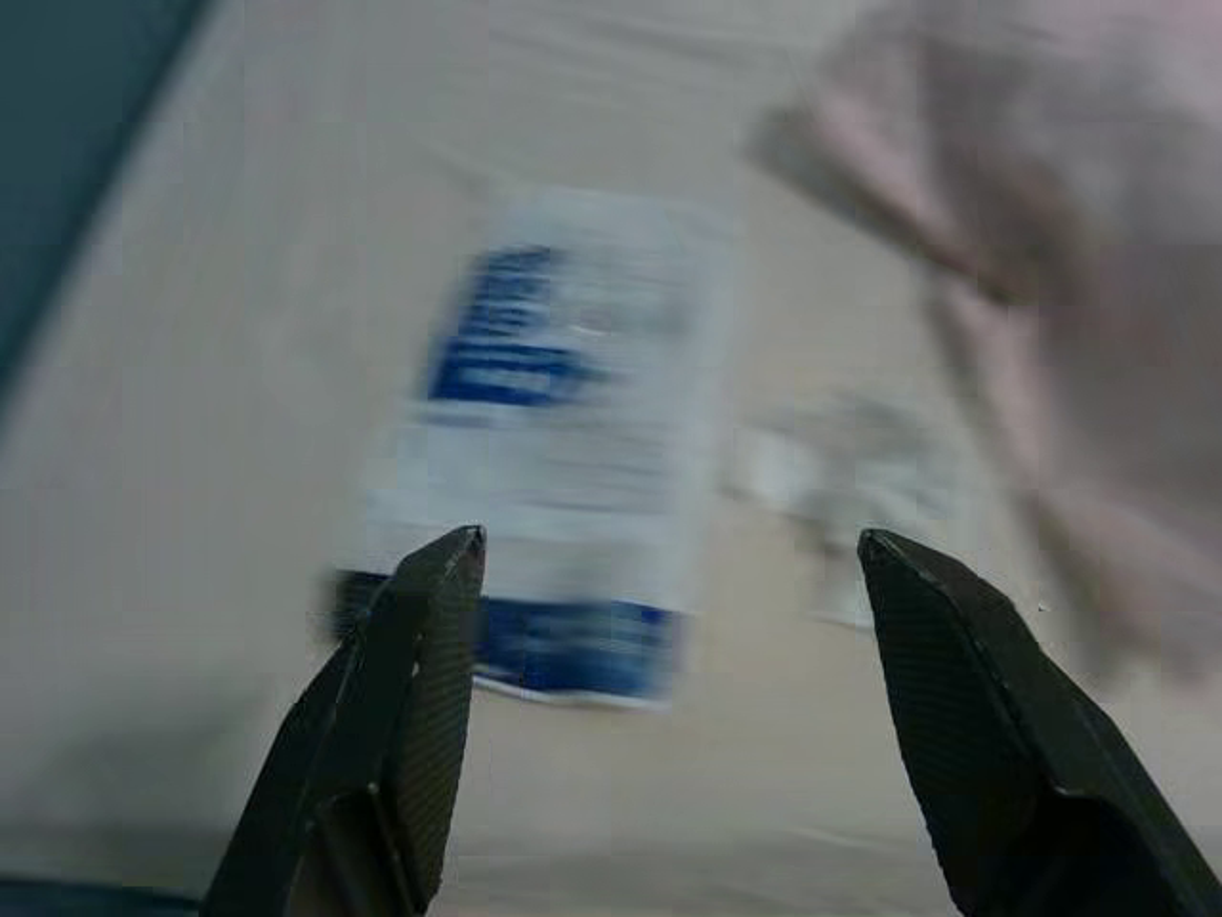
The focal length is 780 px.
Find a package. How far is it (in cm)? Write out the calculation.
Position in the image: (558, 430)
Edges: (401, 416), (710, 468)
Size in the image = sqrt((710 - 401)^2 + (468 - 416)^2) = 313 px
True size ≈ 17.2 cm
Depth = focal length * true size / size in the image = 780 * 17.2 / 313 = 42.9 cm
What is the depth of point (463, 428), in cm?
42.0
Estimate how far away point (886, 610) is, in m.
0.10
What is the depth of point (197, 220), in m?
0.53
